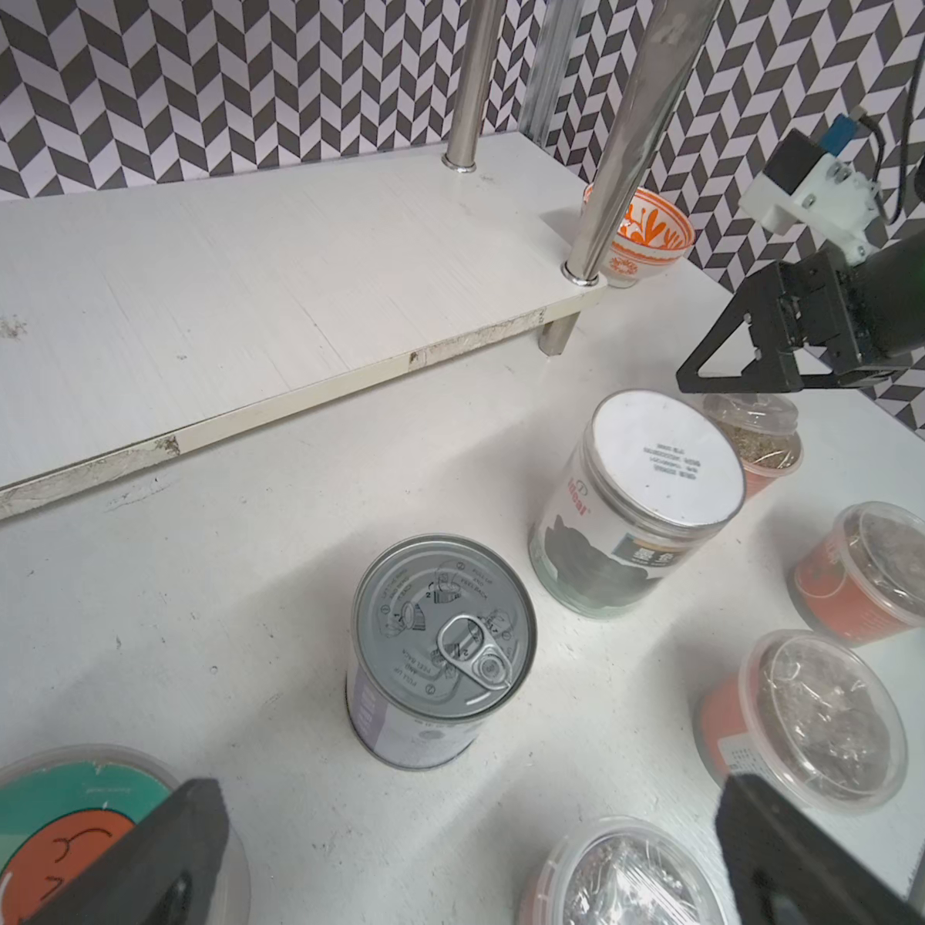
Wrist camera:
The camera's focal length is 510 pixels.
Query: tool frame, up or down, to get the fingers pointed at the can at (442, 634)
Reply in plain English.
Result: In the end effector's frame, pointing straight at the can at (442, 634) requires the gripper to move down.
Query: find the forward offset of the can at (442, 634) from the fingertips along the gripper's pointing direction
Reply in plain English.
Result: In the gripper's forward direction, the gap from the tips to the can at (442, 634) measures 0.095 metres.
